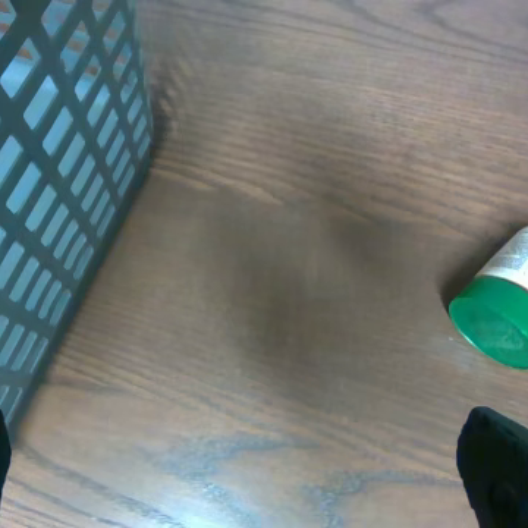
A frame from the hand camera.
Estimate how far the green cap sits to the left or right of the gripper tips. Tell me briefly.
My estimate is 173 mm to the right.

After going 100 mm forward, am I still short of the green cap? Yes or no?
Yes.

